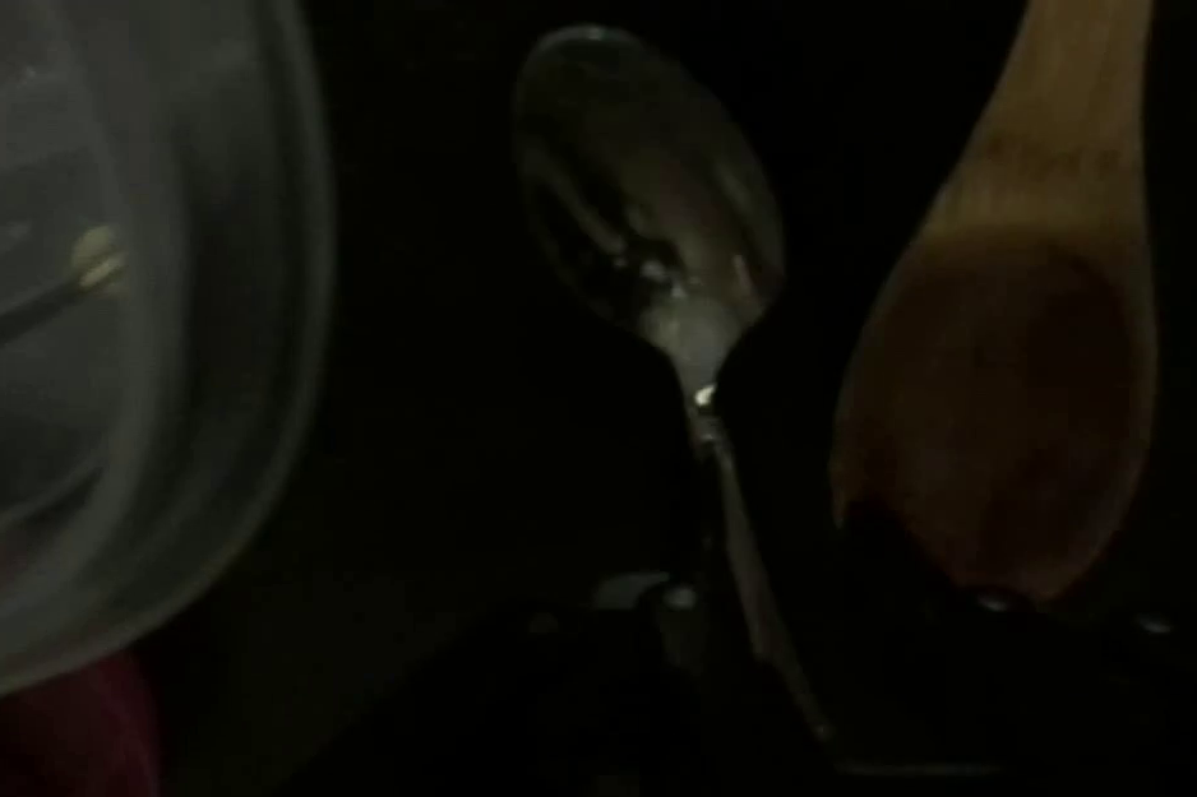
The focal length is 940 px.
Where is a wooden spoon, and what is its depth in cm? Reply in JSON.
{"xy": [994, 407], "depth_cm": 13.9}
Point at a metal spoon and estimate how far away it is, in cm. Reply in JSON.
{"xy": [651, 180], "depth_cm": 13.6}
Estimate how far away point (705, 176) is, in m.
0.135
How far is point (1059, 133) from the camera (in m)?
0.121
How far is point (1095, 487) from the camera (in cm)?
14.2
